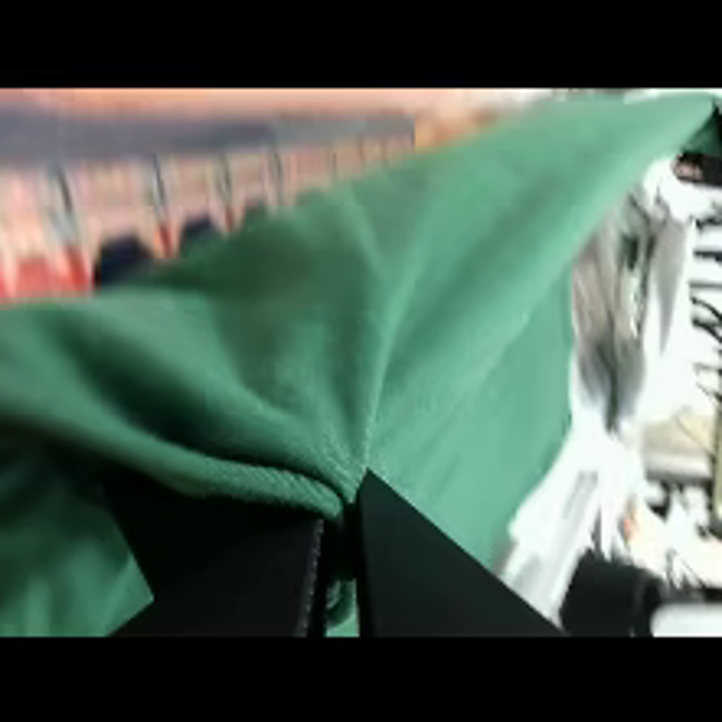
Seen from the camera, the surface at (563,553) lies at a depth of 81.5 centimetres.
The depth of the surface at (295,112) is 32.6 centimetres.
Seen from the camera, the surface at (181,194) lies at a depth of 27.1 centimetres.
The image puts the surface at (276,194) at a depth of 31.9 centimetres.
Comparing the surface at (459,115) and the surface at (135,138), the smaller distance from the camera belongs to the surface at (135,138).
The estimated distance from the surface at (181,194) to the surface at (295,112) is 7.9 centimetres.
